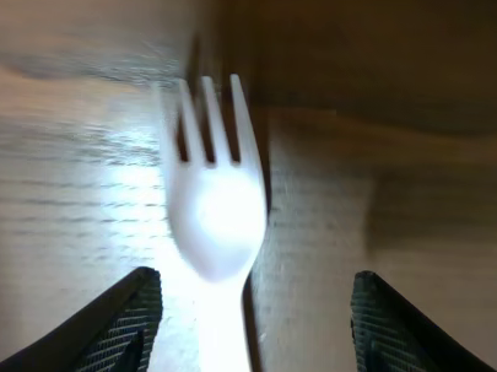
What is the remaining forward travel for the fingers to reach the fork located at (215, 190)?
approximately 1.3 centimetres
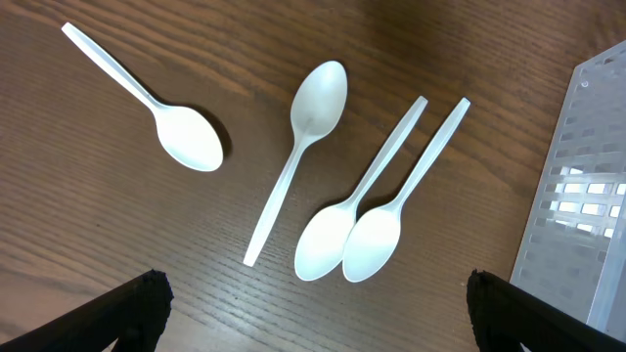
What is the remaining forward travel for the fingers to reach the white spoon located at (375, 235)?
approximately 12.5 centimetres
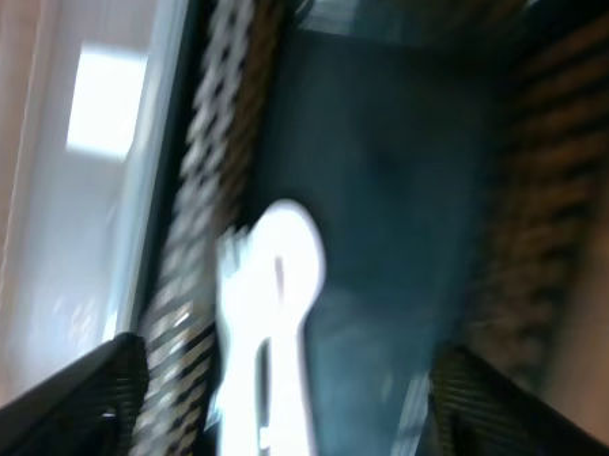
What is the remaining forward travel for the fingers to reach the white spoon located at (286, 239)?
approximately 11.8 centimetres
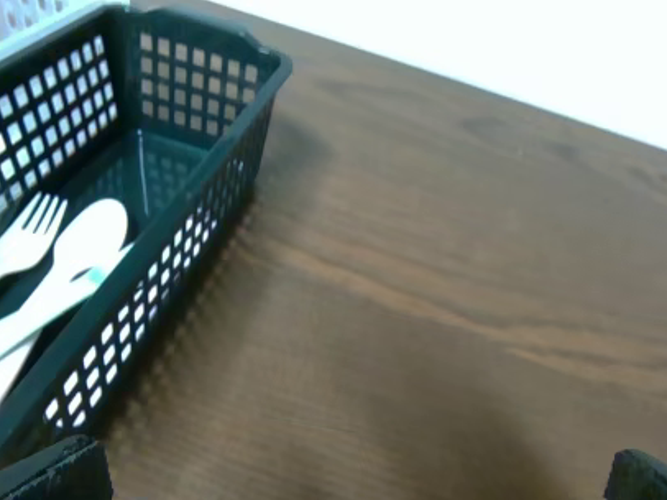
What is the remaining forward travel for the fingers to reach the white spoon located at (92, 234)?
approximately 21.0 centimetres
